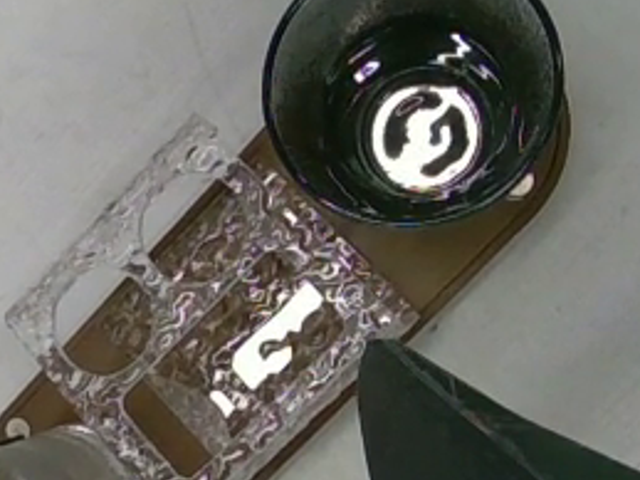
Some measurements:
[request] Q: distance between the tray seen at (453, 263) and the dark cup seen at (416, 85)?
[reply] Roughly 3 in.
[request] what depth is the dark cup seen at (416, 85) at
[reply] Looks like 14 in.
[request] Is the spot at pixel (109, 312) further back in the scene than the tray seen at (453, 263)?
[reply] no
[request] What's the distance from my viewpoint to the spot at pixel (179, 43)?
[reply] Its depth is about 17 in.
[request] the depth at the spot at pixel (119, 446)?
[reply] Around 13 in.
